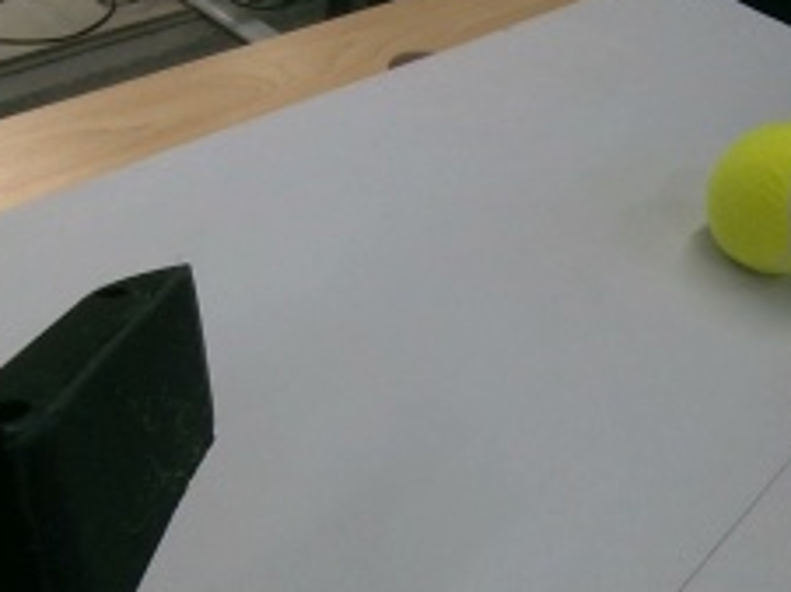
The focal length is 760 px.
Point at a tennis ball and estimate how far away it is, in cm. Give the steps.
Pixel: (789, 176)
Opposite edges: (785, 124), (785, 271)
Size in the image = 271 - 124 = 147 px
Physical size ≈ 6.3 cm
Distance = focal length * physical size / size in the image = 760 * 6.3 / 147 = 32.6 cm
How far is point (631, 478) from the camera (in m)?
0.269
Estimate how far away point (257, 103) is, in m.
0.443
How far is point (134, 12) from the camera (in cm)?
188.6
